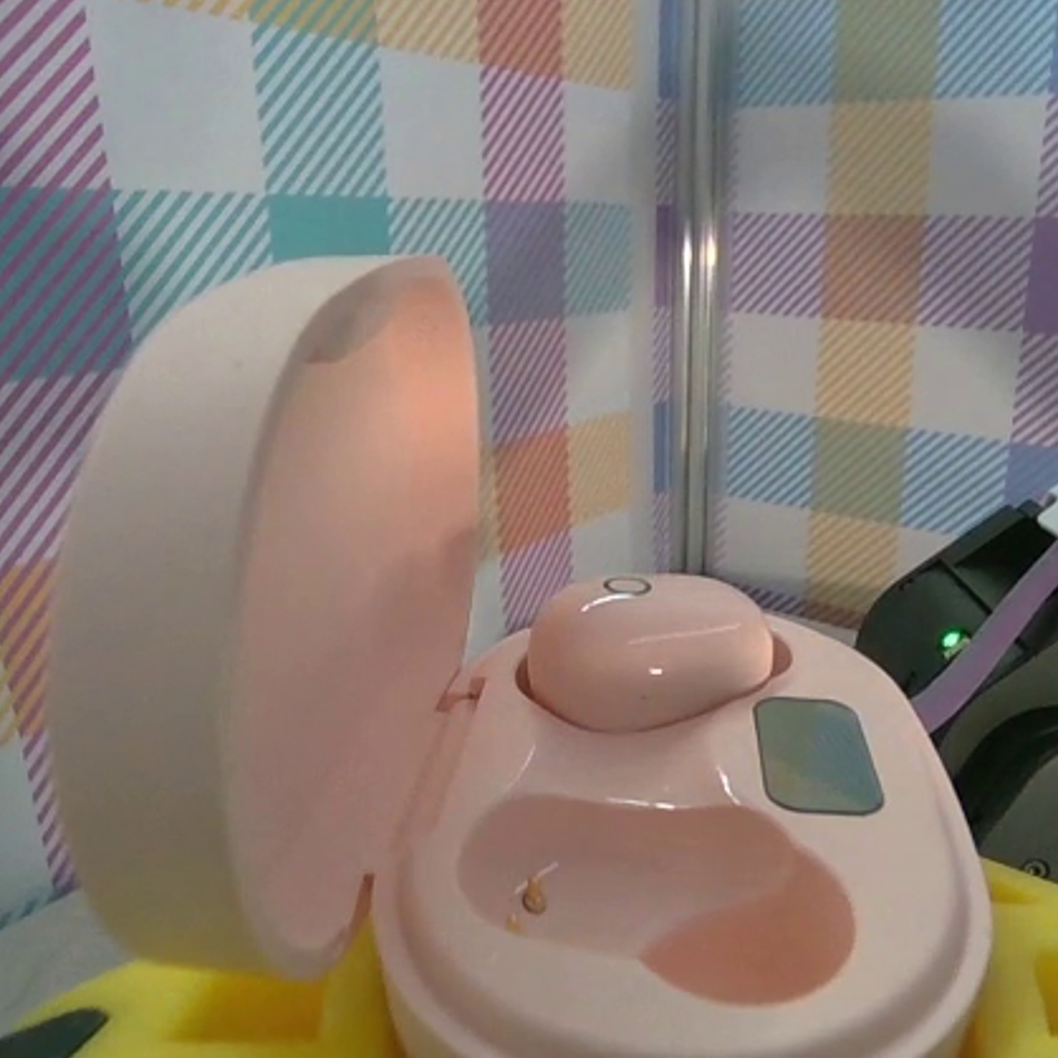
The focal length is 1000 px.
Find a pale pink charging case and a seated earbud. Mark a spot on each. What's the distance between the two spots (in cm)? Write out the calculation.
Pale pink charging case: at (690, 933), depth ≈ 6.4 cm
Seated earbud: at (647, 655), depth ≈ 8.1 cm
Gap across the image ≈ 1.6 cm
Depth gap = 8.1 − 6.4 = 1.7 cm
Total distance = √(gap across the image² + depth gap²) = √(1.6² + 1.7²) = 2.3 cm
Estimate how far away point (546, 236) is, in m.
0.760
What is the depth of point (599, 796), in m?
0.070
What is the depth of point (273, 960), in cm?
5.4
